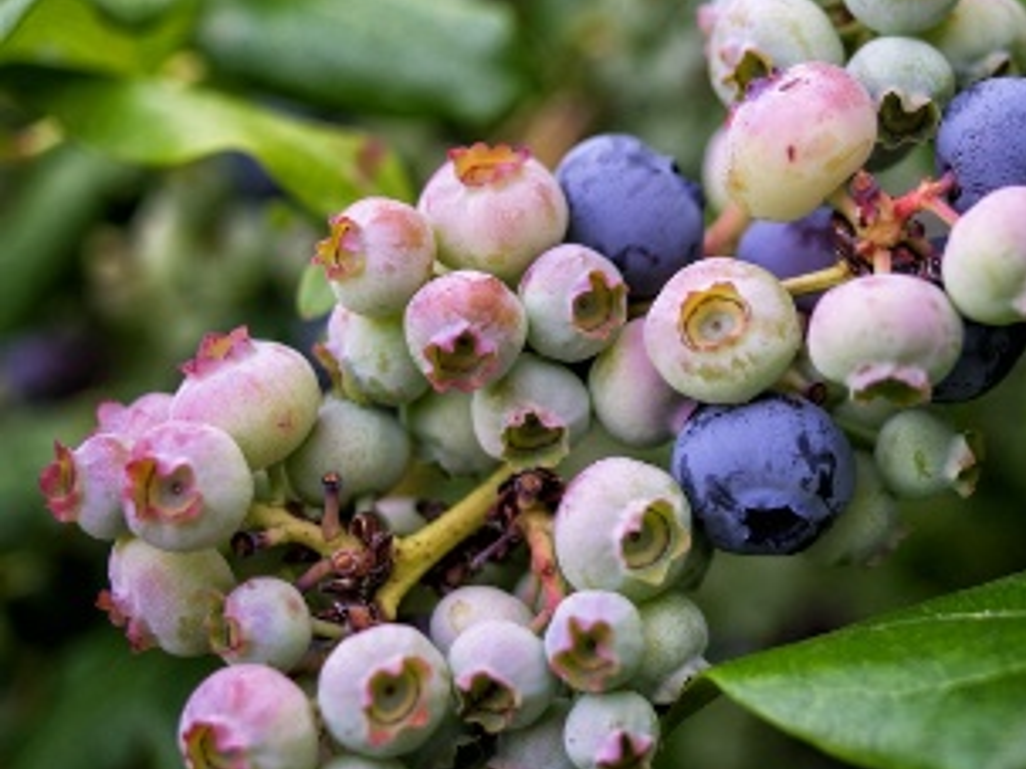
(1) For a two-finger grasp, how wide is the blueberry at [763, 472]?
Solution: 1.5 cm
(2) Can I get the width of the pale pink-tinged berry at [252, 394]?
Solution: 1.1 cm
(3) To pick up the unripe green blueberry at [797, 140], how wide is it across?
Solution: 1.1 cm
